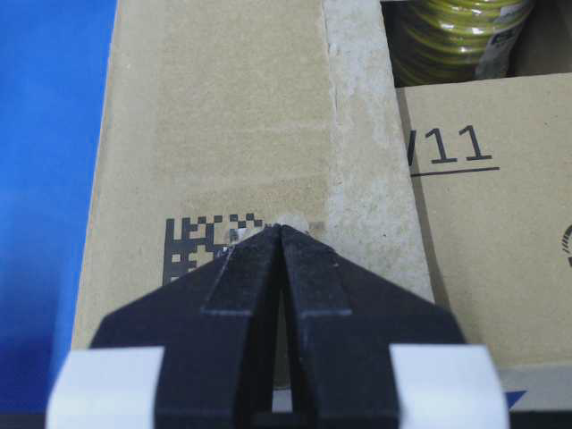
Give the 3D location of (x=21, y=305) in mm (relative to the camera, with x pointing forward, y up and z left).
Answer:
(324, -46, 146)

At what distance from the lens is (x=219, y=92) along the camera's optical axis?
19.9 cm

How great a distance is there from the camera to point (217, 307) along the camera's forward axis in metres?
0.10

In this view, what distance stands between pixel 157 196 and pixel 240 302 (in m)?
0.09

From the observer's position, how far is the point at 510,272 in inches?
6.82

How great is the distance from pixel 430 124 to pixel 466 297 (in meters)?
0.06

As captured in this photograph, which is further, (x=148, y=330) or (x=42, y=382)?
(x=42, y=382)

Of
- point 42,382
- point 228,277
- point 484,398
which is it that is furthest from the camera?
point 42,382

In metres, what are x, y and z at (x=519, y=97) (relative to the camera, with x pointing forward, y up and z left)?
(0.204, 0.044, -0.083)

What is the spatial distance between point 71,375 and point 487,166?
15.3cm

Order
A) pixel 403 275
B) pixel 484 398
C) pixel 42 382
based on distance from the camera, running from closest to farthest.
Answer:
pixel 484 398 → pixel 403 275 → pixel 42 382

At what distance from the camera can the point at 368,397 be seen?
0.08 metres

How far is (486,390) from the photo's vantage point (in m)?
0.08

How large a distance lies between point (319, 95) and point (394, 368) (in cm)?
13.3

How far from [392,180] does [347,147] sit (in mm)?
18

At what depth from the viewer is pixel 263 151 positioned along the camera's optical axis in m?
0.19

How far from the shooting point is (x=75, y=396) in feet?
0.26

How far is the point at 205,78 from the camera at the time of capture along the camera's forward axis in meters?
0.20

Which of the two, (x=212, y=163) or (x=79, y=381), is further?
(x=212, y=163)

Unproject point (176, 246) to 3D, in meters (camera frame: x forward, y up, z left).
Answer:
(0.170, -0.007, 0.031)

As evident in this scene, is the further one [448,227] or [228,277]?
[448,227]

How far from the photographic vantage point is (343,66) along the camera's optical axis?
7.99 inches

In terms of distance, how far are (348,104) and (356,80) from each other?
0.42 inches
